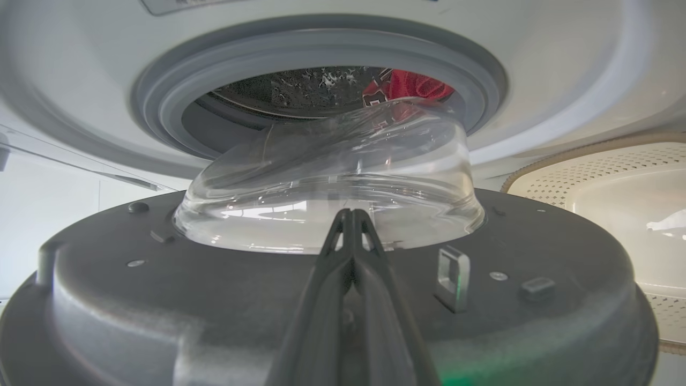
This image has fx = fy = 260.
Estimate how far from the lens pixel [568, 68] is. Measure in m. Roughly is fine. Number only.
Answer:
0.16
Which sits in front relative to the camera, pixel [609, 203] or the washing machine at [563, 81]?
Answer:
washing machine at [563, 81]
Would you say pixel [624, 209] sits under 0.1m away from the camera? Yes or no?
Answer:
No
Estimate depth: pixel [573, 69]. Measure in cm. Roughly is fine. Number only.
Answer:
16
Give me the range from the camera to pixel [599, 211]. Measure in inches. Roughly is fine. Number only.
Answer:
15
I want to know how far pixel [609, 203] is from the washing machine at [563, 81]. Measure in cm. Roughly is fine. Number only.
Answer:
31
